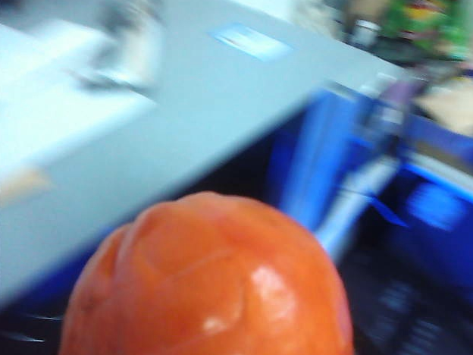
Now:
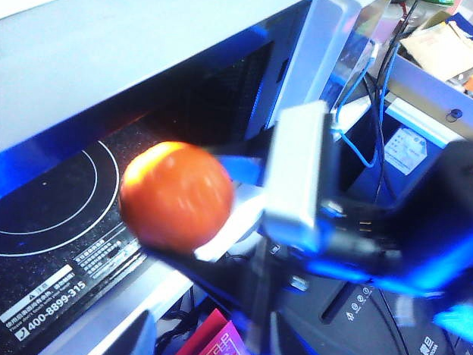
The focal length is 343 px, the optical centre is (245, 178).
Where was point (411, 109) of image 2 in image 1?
[440, 165]
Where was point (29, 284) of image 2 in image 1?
out of view
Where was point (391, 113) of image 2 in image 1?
[419, 170]
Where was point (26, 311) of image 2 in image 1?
out of view
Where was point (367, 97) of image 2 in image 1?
[392, 157]
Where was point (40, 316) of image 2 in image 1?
out of view
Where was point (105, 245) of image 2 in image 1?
hidden
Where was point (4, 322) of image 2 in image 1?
out of view
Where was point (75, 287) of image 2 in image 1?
out of view
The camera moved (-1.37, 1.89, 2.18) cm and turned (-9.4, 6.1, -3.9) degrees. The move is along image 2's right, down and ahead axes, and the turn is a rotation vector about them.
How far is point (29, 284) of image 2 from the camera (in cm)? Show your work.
Match in image 1: out of view, so can't triangulate
Depth ≈ 28.2 cm
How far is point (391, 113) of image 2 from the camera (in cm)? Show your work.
Match in image 1: (419, 170)
Lens distortion: small
With the camera's turn undone = (419, 170) rotated by (9.4, -6.1, 3.9) degrees = (379, 125)
Shift in x = 379 - 391 = -12 px
Pixels from centre = 379 - 245 = 134 px
Depth = (focal length · move right - pixels from centre · move ahead) / shift = (343 · (-1.37) - 134 · 2.18) / (-12) = (-469.91 - 292.12) / (-12) = -762.03 / (-12) = 63.5 cm
